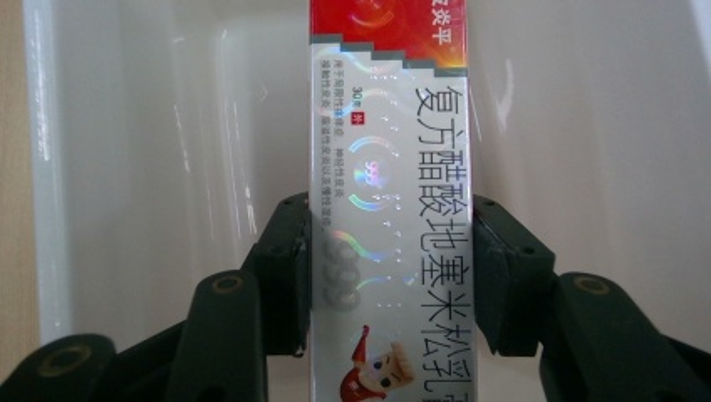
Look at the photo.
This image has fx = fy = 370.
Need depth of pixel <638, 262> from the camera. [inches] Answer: 8.9 inches
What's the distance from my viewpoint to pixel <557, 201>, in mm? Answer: 223 millimeters
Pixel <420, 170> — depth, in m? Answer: 0.088 meters
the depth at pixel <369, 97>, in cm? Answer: 8.9 centimeters
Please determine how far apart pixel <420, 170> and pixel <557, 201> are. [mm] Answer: 174 millimeters
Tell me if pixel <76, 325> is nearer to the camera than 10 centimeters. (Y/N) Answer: N
